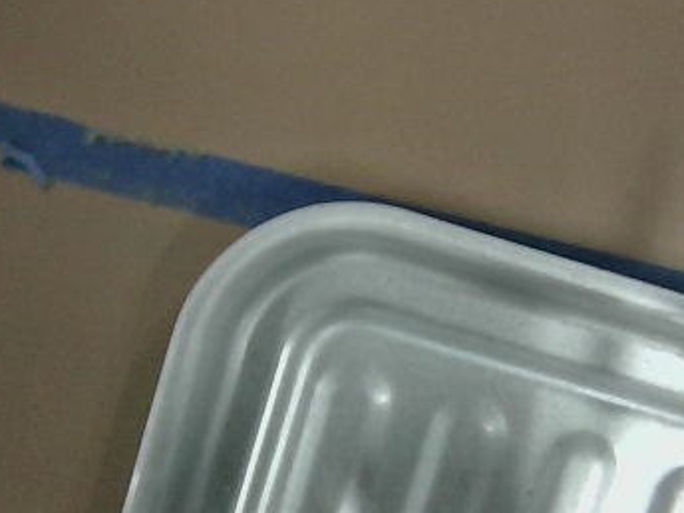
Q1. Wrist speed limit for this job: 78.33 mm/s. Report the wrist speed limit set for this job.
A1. The wrist speed limit is 78.33 mm/s.

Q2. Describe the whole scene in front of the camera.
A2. A shiny silver metal tray with a rounded corner and raised ribs lies on a plain brown surface. A strip of blue tape with ragged edges runs across the surface and passes along the tray's upper edge. No gripper fingers are visible.

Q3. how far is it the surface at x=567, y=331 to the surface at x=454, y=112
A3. Roughly 0.039 m

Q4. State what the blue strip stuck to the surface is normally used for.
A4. It looks like masking tape, which is normally used to mark lines or mask off areas.

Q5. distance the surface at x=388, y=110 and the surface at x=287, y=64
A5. Roughly 0.017 m

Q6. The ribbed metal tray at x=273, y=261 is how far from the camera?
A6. Roughly 0.146 m

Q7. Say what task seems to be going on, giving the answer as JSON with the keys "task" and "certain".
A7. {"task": "unclear; possibly positioning or approaching an item on the work surface", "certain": false}

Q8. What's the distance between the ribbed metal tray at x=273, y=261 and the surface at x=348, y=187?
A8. Roughly 0.017 m

